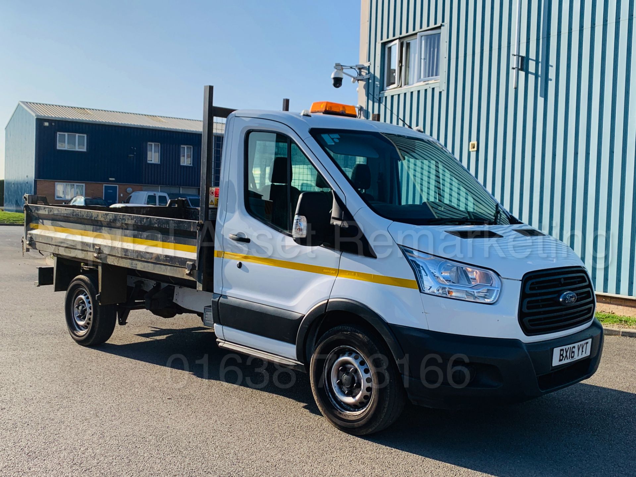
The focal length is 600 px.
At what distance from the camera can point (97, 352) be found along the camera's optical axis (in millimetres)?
6789

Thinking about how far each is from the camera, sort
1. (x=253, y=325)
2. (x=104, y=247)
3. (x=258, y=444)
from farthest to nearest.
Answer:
(x=104, y=247) > (x=253, y=325) > (x=258, y=444)

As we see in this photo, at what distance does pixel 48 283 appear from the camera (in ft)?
25.8

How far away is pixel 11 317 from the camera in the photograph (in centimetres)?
834

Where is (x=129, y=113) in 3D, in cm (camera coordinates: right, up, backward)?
(-1534, 1017, -4897)

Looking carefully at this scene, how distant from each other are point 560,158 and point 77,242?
7.29 meters

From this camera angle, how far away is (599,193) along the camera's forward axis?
9.13m

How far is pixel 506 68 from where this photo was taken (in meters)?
10.4

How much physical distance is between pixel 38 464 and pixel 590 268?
8.10m

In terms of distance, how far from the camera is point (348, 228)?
437 centimetres

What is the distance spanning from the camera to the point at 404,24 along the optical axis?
12.1 metres

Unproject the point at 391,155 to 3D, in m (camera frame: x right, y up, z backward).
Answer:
(0.63, 0.71, -5.21)

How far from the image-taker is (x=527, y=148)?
396 inches

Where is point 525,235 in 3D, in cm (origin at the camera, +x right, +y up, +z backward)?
(161, 3, -468)

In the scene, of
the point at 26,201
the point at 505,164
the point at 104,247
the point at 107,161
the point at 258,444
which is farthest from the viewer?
the point at 107,161

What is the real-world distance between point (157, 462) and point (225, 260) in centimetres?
187

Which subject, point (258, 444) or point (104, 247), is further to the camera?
point (104, 247)

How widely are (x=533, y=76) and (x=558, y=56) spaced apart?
1.70 ft

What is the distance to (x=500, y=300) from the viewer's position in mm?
3898

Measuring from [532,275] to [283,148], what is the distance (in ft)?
7.27

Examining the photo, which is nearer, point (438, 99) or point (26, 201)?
point (26, 201)

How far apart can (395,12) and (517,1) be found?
9.39 ft

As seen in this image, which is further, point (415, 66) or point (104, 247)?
point (415, 66)
